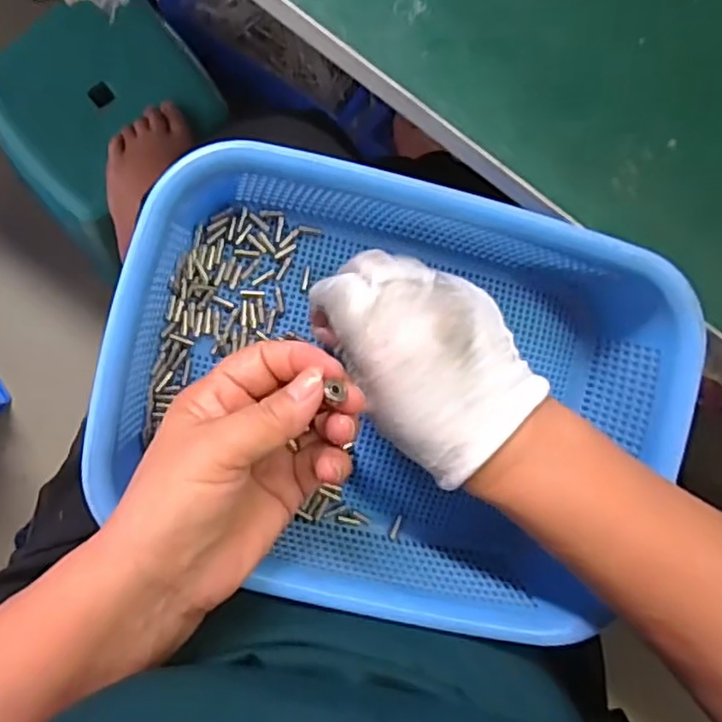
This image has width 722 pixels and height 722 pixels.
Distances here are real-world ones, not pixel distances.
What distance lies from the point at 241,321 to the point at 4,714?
8.24 inches

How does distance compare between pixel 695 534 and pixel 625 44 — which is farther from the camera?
pixel 625 44

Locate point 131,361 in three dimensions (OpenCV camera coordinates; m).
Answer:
(-0.114, -0.001, 0.310)

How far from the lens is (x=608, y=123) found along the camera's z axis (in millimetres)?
361

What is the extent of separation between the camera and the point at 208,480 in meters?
0.271

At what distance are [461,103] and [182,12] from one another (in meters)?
0.648

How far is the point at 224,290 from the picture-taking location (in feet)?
1.194

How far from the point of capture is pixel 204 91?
0.730m

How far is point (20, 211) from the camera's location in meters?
0.998

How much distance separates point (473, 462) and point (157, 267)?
176 millimetres

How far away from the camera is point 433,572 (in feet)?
1.308

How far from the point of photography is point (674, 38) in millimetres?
367

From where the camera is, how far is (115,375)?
0.990 ft

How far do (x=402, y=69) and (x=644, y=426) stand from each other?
0.227 metres

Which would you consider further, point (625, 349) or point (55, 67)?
point (55, 67)

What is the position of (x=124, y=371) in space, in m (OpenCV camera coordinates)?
(-0.116, 0.003, 0.307)

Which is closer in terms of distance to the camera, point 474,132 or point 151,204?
point 151,204

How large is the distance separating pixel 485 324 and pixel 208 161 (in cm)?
15.6

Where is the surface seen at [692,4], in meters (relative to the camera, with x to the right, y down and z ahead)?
(0.175, -0.195, 0.368)

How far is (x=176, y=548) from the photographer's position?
268 mm

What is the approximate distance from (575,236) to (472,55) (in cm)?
10.9

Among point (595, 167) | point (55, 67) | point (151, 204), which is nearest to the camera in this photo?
point (151, 204)

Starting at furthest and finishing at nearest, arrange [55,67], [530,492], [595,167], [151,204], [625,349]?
1. [55,67]
2. [625,349]
3. [595,167]
4. [530,492]
5. [151,204]
